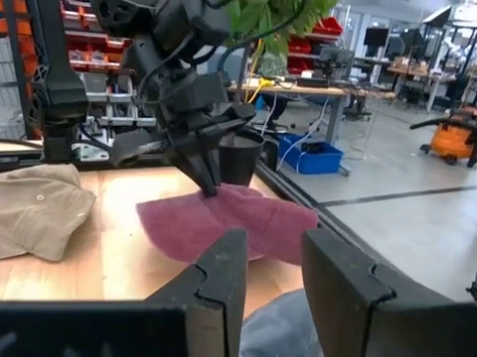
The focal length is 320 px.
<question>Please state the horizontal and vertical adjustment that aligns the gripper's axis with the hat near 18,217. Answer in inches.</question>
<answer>10.7 to the left, then 4.6 down</answer>
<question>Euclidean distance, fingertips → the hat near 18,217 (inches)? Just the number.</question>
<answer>14.9</answer>
